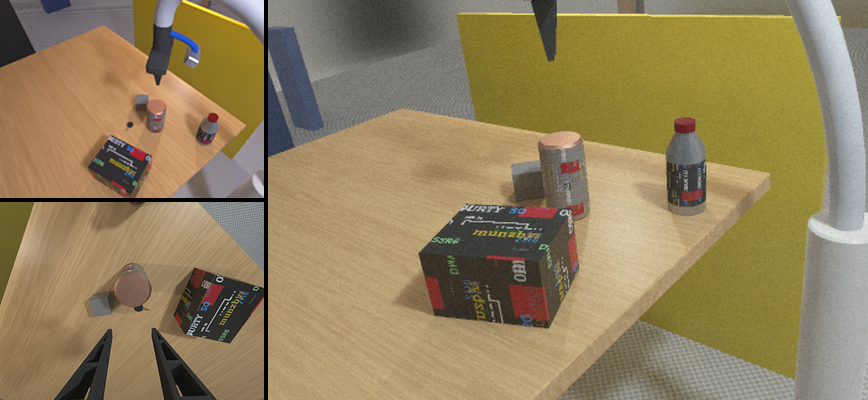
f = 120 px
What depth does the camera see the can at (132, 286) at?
21.3cm
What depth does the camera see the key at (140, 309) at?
36.4cm
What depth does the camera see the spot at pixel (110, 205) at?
26.7cm
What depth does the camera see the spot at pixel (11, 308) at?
36.9cm
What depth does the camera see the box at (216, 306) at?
26.4cm
